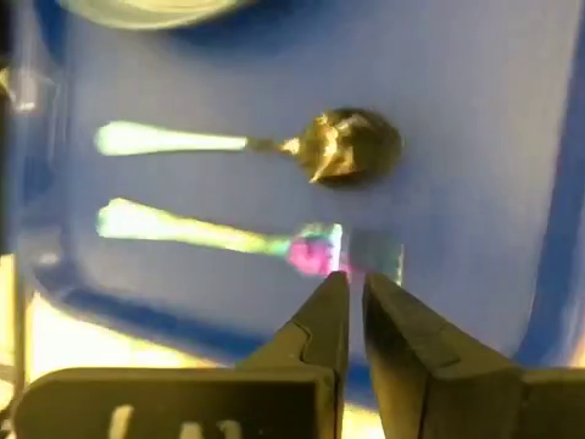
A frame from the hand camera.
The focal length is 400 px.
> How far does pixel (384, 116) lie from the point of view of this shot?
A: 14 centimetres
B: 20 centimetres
B
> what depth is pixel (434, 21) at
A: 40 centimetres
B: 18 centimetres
B
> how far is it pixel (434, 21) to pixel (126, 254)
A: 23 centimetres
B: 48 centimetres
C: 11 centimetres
A
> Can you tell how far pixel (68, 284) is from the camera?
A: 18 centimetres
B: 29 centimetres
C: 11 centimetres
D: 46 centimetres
B
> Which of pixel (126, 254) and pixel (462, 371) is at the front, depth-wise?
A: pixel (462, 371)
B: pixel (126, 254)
A
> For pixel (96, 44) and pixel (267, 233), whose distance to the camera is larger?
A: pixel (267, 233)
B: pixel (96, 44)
B
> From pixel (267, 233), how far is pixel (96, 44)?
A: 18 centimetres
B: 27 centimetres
A
